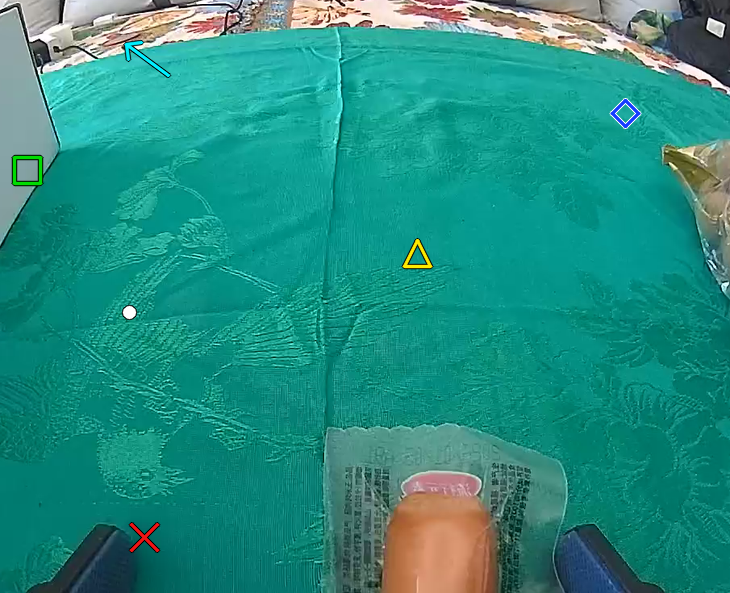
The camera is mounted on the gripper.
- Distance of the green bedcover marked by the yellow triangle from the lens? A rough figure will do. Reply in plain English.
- I'd say 181 millimetres.
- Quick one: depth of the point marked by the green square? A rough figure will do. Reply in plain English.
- Roughly 217 millimetres.
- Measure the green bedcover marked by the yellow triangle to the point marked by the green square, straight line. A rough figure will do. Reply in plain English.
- 209 millimetres
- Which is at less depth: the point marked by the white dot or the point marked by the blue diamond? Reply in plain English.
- It looks like the point marked by the white dot is nearer.
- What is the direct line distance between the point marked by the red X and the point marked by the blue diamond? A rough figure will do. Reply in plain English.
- About 385 millimetres.
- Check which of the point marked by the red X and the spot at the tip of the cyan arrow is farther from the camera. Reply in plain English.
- The more distant is the spot at the tip of the cyan arrow.
